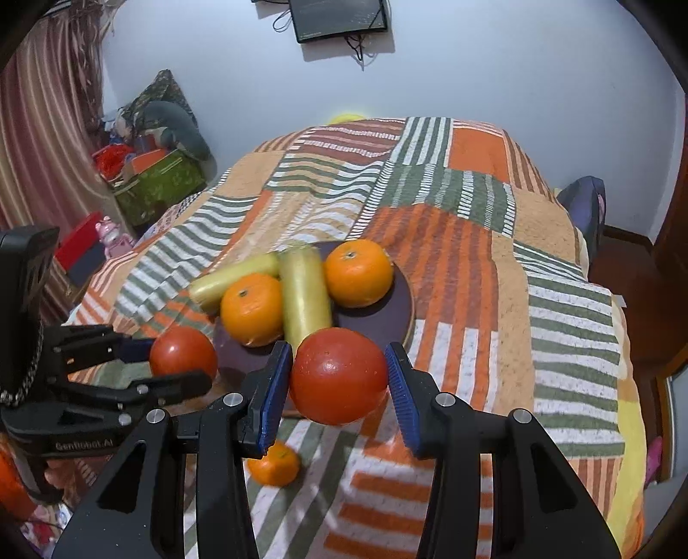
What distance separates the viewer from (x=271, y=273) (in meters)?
0.26

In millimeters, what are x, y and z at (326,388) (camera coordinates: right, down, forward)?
(-4, 40, 97)

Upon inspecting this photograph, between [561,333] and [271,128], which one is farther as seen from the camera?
[271,128]

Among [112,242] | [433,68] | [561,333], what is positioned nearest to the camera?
[561,333]

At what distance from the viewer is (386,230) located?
307 mm

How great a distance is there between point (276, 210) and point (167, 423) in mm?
365

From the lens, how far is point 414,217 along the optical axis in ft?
1.02

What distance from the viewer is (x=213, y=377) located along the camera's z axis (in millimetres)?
158

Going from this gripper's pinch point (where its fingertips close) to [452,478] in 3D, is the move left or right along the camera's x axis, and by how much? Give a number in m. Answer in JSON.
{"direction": "right", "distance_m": 0.026}

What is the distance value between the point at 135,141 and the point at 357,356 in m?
1.74

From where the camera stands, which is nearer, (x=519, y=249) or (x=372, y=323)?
(x=372, y=323)

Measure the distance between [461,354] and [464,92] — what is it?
1.18 meters

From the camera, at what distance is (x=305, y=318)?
0.19 m

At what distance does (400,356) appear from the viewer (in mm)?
105

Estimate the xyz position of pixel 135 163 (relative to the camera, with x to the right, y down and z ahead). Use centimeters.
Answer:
(-104.2, -63.2, 97.8)

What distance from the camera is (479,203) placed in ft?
1.03

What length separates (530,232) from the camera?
0.970 ft

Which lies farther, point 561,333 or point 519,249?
point 519,249

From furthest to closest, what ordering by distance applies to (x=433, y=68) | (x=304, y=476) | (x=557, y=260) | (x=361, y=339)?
(x=433, y=68) → (x=557, y=260) → (x=304, y=476) → (x=361, y=339)

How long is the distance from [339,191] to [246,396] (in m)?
0.37

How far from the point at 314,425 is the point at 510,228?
0.34 metres

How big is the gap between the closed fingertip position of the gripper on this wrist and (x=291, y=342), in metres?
0.07

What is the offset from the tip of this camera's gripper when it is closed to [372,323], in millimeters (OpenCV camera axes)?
(29, -4, 93)

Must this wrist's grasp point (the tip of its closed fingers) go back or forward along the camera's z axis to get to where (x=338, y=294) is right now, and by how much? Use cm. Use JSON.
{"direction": "forward", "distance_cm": 9.3}

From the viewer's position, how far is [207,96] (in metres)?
1.07

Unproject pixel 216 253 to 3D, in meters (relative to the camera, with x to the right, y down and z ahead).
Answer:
(-0.182, -0.047, 0.375)

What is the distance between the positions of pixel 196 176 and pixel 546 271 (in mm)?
1724
